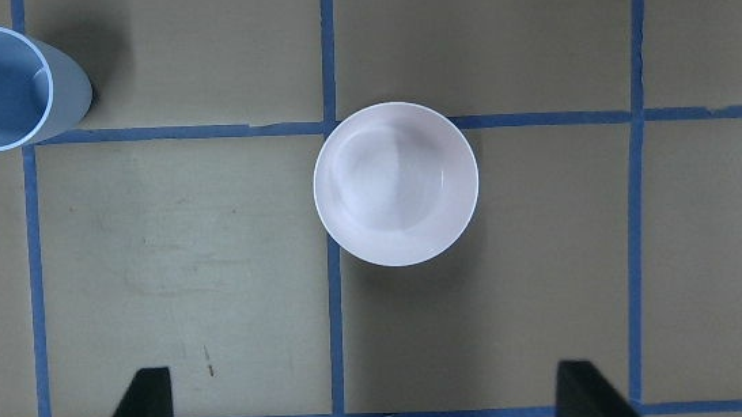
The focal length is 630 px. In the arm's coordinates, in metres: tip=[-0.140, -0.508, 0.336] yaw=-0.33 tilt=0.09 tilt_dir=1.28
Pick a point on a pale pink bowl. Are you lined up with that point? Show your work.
Pale pink bowl: pixel (396, 182)
Going straight down, the gripper lands at: (332, 219)
Gap right in the picture: about 0.051 m
Gap up in the picture: about 0.025 m
Picture right, in the arm's axes = (cos(yaw), sin(yaw)) = (cos(-0.33), sin(-0.33)) = (0.946, -0.324)
Picture up, in the arm's axes = (-sin(yaw), cos(yaw)) = (0.324, 0.946)
Move = gap right * picture right + gap up * picture up = 0.051 * (0.946, -0.324) + 0.025 * (0.324, 0.946) = (0.056, 0.007) m
Goal = tip + move = (-0.140, -0.508) + (0.056, 0.007) = (-0.084, -0.501) m
Distance to move = sqrt(0.056^2 + 0.007^2) = 0.056 m
Lined up (within 0.02 m)? 0.056 >= 0.02, so no
